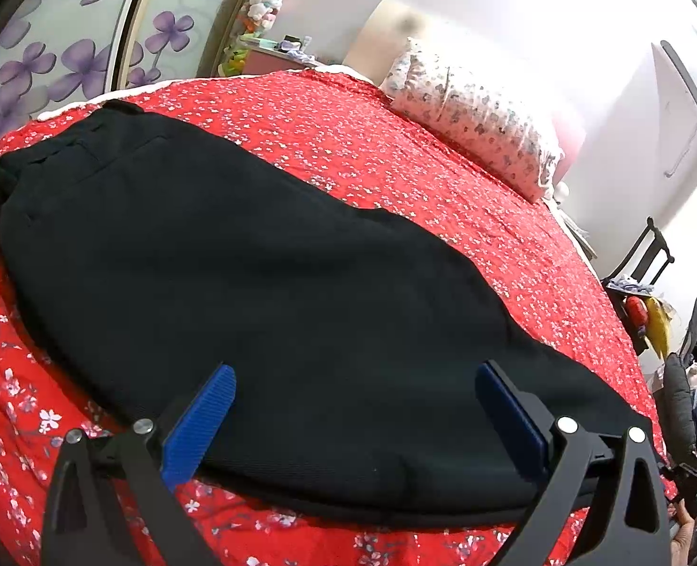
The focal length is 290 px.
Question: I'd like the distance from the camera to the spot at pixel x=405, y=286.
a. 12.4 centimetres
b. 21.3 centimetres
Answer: b. 21.3 centimetres

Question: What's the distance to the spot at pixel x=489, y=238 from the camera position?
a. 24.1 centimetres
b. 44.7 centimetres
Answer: b. 44.7 centimetres

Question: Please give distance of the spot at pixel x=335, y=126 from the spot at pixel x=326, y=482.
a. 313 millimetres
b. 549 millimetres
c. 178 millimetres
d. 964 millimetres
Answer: b. 549 millimetres

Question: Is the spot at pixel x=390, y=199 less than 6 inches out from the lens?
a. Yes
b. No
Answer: b. No

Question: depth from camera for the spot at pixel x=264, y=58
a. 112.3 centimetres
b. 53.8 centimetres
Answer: a. 112.3 centimetres

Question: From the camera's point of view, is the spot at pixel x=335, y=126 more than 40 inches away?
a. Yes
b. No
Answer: b. No

